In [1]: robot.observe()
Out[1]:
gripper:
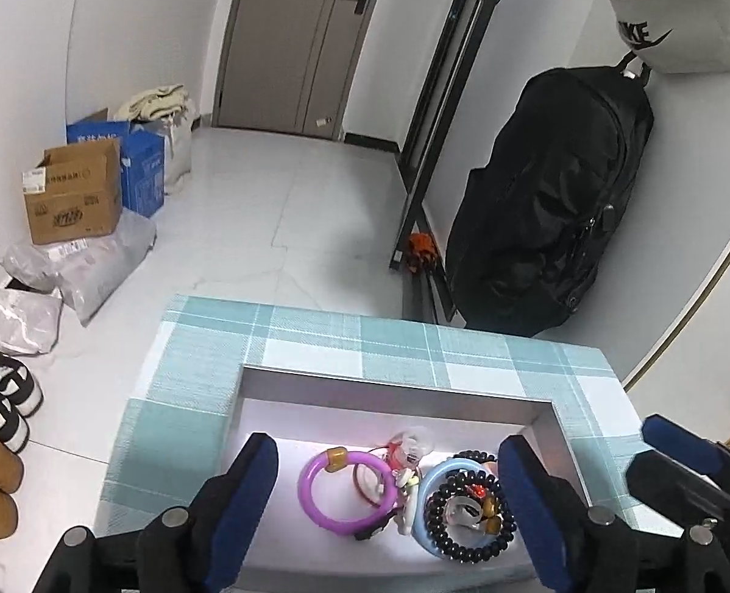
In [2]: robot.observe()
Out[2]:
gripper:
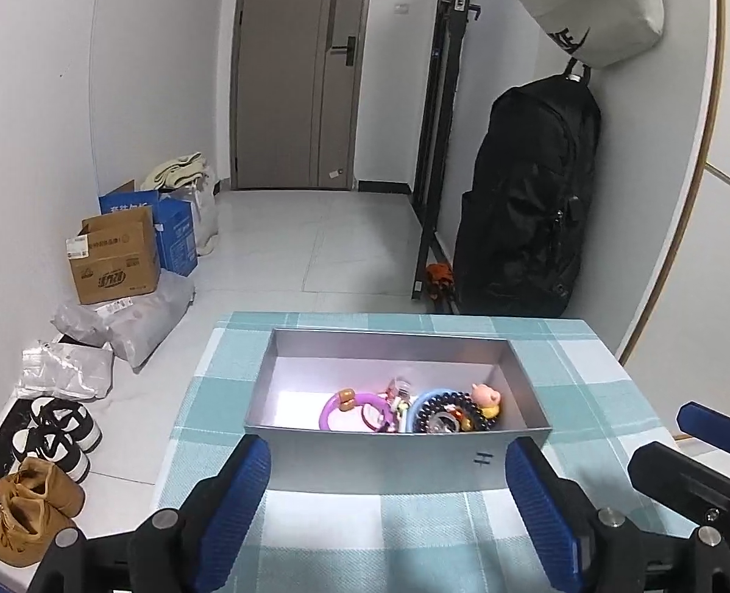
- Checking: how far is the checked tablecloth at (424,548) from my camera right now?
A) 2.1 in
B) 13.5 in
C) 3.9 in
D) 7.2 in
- D)
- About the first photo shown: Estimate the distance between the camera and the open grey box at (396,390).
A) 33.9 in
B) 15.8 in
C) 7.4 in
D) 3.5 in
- C)
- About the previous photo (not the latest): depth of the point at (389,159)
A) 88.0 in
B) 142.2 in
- A)
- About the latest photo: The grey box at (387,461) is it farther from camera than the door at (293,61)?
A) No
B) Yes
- A)
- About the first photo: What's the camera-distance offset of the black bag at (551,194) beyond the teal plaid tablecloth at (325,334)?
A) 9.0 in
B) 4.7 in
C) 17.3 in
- B)
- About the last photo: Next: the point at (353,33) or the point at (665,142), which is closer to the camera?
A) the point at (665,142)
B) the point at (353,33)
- A)
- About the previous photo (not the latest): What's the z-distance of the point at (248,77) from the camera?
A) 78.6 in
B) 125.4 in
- A)
